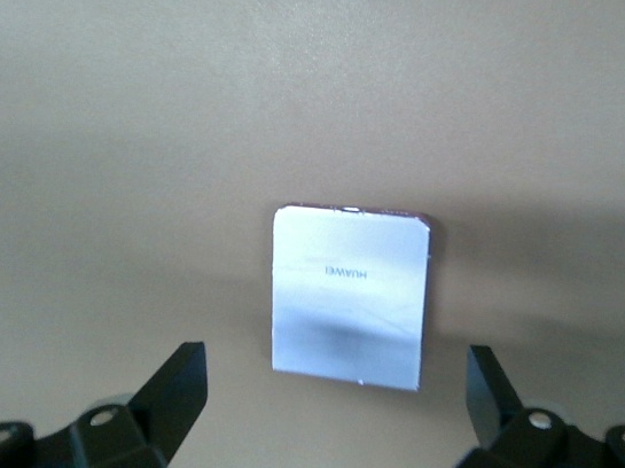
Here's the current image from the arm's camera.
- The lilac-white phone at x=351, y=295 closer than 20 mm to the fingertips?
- No
